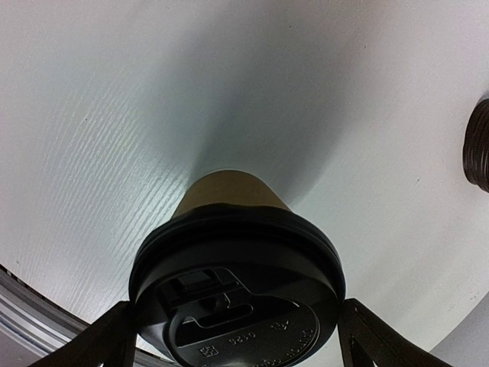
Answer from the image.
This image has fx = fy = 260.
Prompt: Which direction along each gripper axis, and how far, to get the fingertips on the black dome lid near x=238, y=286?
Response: 0.0 cm to the right, 2.7 cm up and 0.7 cm back.

